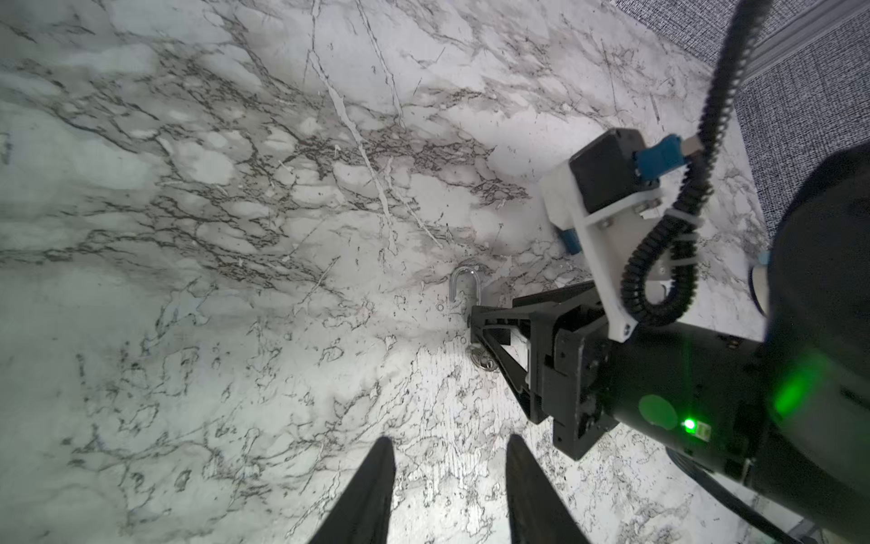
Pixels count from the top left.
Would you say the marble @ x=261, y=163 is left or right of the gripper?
Left, no doubt.

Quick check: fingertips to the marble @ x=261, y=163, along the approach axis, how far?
Roughly 15.2cm.

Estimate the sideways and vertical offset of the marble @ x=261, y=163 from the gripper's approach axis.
The gripper should go 12.1cm left and 6.1cm up.

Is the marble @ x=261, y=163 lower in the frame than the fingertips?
No.

